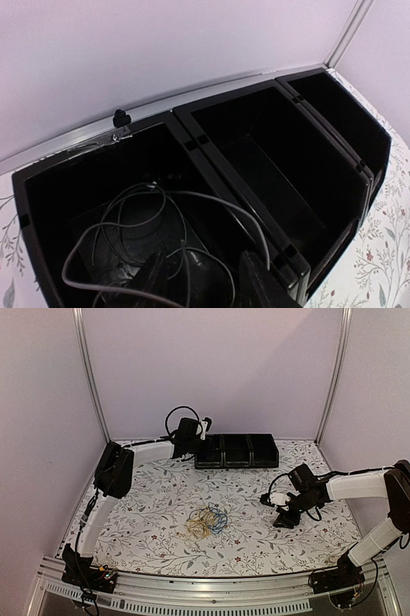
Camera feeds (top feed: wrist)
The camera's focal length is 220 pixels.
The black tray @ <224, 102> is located 0.12 meters from the end effector's fingertips.
